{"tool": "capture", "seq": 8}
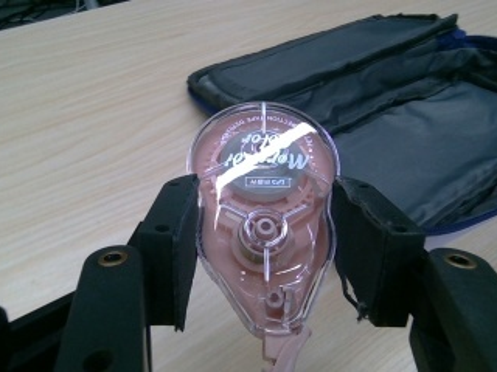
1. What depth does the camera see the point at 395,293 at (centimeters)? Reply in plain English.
About 7.3 cm.
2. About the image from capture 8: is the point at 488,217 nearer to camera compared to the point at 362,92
Yep
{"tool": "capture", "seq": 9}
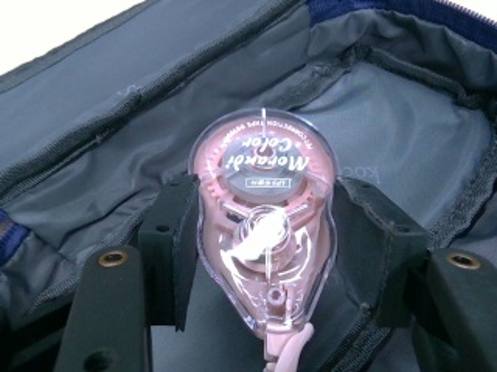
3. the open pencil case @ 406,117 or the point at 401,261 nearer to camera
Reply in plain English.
The point at 401,261 is closest.
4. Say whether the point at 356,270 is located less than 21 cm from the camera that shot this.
Yep
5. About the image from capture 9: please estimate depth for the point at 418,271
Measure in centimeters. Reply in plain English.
About 7.0 cm.
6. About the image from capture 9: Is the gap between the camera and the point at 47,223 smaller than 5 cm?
Nope
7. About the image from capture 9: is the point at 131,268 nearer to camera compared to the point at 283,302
Yep
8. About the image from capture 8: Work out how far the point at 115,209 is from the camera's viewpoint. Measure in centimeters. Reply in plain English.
Its depth is about 21.1 cm.
